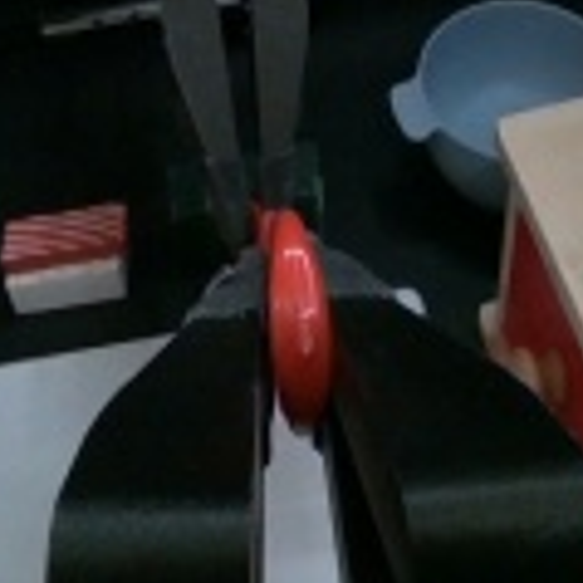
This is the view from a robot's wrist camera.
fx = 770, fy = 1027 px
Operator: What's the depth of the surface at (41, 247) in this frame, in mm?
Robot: roughly 471 millimeters
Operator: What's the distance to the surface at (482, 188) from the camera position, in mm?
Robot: roughly 450 millimeters
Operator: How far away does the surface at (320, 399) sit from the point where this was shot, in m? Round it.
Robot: roughly 0.11 meters
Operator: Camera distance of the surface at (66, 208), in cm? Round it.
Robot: roughly 53 centimeters
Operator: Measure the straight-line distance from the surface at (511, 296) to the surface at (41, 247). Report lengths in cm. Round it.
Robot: roughly 28 centimeters
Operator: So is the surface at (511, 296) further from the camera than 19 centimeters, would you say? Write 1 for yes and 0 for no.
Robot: 1
